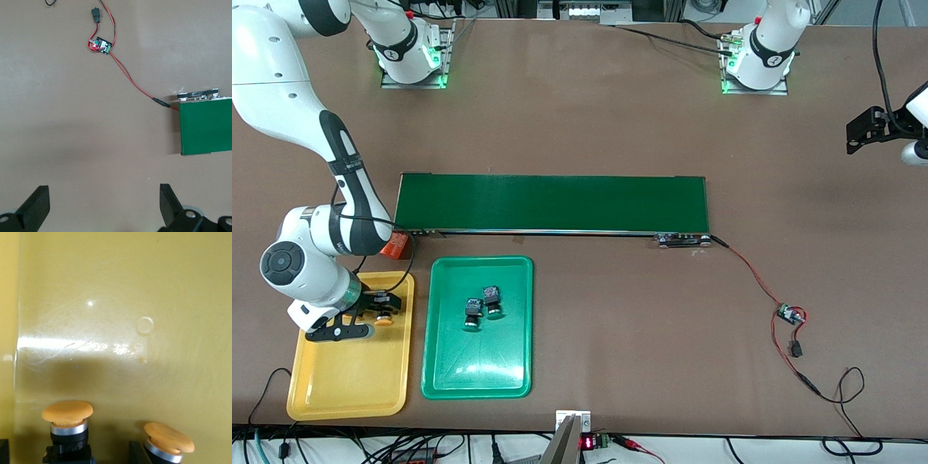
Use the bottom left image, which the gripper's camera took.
Input: teleop check: sideways distance from claw to the yellow tray at (x=129, y=317), in cm?
Output: 4.8 to the right
Input: How far forward along the gripper's pointing direction does the yellow tray at (x=129, y=317) sit relative to the gripper's fingertips, in cm?
Output: 3.2
Input: To aim straight at the yellow tray at (x=129, y=317), how far up or down in the gripper frame should the gripper travel, in cm?
Output: 10.0 up
Input: what in-plane offset gets the end effector aligned with the yellow-orange button at (x=68, y=443) in the wrist cam view
Measure in cm.
Output: 0.2 to the left, 0.4 up
